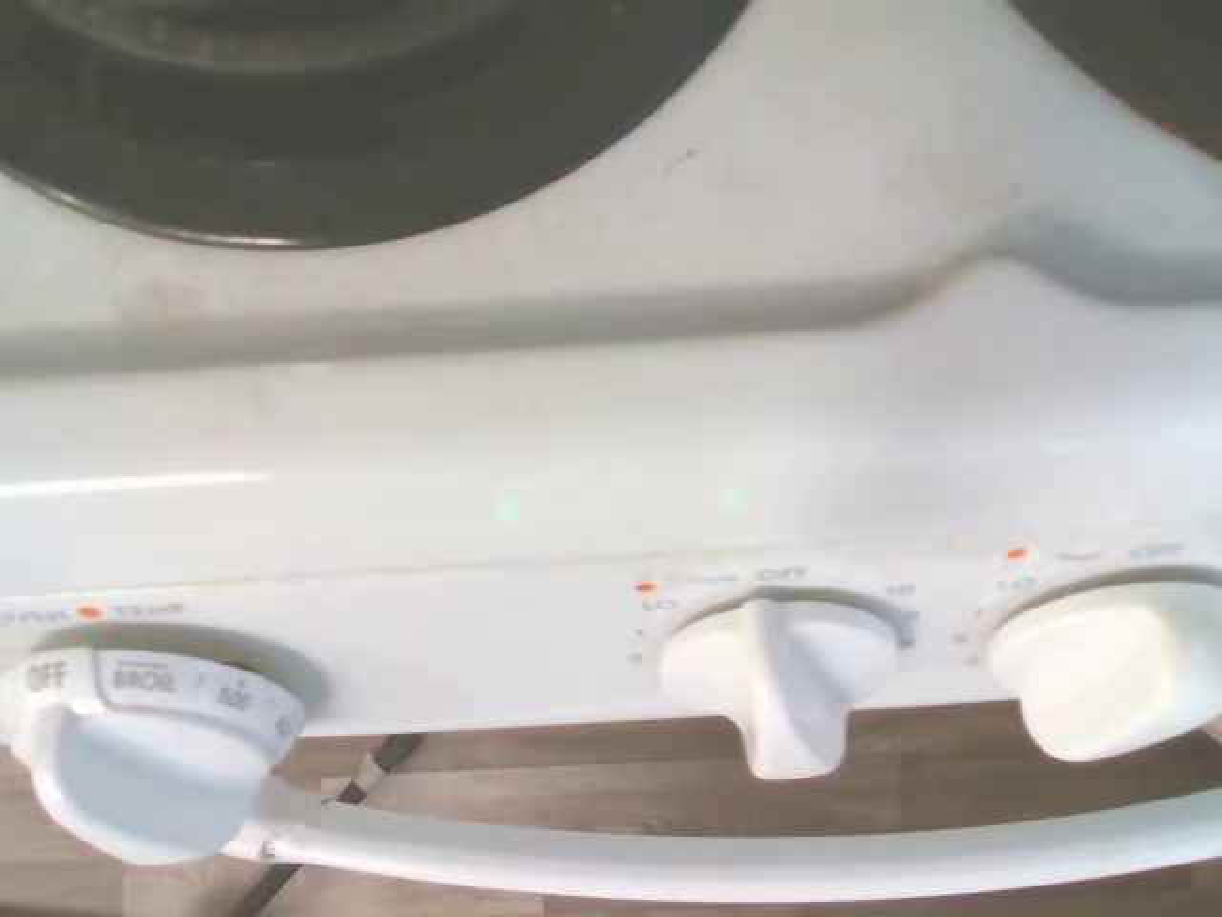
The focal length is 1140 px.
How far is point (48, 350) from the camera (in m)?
0.202
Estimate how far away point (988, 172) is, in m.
0.201
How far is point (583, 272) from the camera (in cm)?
20.1
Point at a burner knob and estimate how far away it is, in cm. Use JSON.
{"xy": [783, 671], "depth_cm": 21.8}
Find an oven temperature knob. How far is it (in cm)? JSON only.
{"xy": [144, 744], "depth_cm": 22.3}
